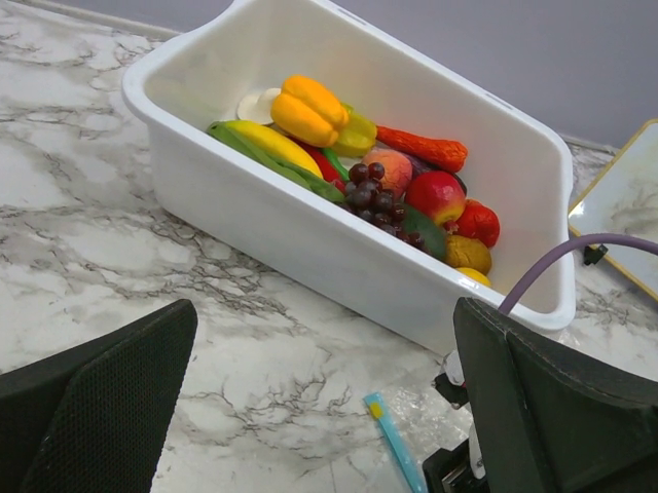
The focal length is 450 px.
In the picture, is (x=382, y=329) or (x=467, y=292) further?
(x=382, y=329)

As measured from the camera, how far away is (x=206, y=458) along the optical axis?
350 mm

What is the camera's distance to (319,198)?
347mm

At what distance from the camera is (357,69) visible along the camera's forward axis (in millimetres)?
562

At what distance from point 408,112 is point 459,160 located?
0.298 feet

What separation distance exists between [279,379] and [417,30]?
57.7cm

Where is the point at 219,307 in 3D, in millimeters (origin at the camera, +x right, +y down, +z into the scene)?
(-104, 58, 427)

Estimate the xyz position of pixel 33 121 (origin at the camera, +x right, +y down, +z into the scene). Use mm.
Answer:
(-311, -132, 479)

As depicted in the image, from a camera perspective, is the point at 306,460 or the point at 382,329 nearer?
the point at 306,460

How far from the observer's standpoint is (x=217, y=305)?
428 mm

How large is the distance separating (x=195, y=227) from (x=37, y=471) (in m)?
0.41

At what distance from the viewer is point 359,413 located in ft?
1.35

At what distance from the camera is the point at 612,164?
65.0 centimetres

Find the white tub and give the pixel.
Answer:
(318, 241)

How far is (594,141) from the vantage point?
93.3 cm

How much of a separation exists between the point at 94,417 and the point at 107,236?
381 millimetres

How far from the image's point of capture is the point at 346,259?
1.275 ft

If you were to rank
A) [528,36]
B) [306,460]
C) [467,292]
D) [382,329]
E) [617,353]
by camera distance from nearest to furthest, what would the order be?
[467,292], [306,460], [382,329], [617,353], [528,36]
